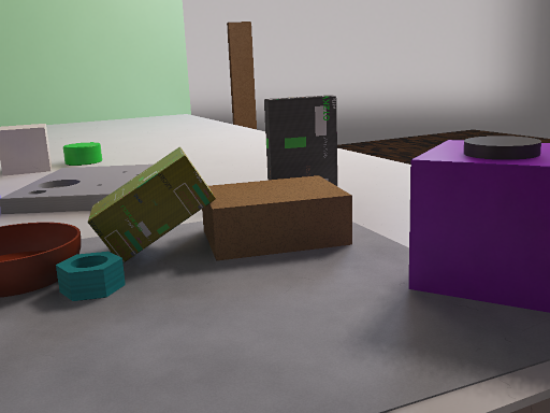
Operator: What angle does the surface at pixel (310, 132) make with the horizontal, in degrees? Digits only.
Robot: 90
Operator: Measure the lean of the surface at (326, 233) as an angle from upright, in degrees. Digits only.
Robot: 0
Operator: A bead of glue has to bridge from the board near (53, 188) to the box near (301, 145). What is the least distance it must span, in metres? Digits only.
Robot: 0.128
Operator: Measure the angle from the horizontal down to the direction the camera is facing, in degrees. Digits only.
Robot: 14
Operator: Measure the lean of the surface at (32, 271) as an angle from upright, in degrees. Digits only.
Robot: 14
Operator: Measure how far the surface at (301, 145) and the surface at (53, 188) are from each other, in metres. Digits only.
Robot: 0.245
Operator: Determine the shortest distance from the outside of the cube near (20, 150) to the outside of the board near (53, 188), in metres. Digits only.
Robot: 0.076
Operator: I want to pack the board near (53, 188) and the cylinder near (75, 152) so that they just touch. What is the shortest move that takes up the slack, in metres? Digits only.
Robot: 0.102
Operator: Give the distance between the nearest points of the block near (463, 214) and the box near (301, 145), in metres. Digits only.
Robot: 0.186
